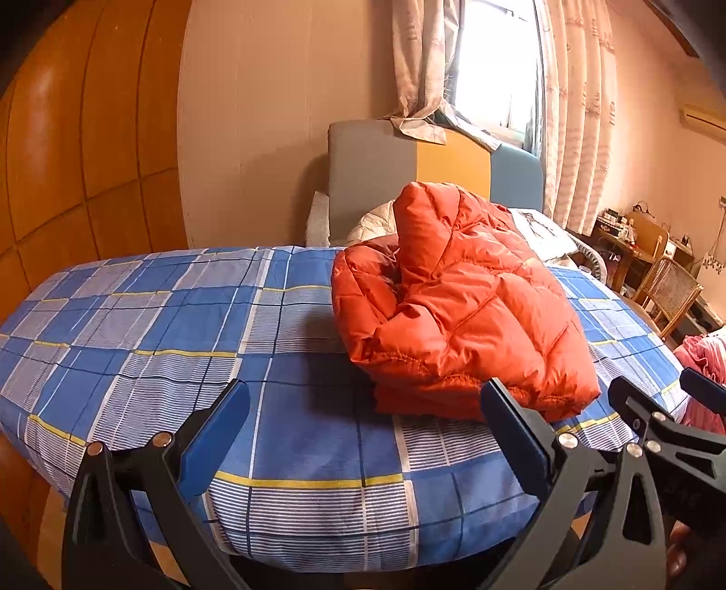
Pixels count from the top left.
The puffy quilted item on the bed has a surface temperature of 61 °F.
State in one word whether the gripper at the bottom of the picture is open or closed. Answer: Open
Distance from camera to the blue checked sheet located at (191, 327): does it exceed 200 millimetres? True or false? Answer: True.
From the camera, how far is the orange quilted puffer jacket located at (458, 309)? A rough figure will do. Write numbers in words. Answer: Two hundred twenty-three millimetres.
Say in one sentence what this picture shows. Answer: A bedroom seen from a gripper's viewpoint, with a folded, quilted orange-red item on a plaid-covered bed.
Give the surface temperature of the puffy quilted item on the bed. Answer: 61 °F
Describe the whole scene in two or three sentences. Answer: A puffy, quilted orange-red item lies folded on a bed covered with a blue and white plaid sheet. Behind it are a grey, yellow and blue headboard and a bright window with patterned curtains. Dark gripper jaws reach in from the bottom, and a wooden chair and a cluttered desk stand on the right.
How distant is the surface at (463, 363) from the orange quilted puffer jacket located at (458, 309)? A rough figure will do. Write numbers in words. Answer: Fifty millimetres.
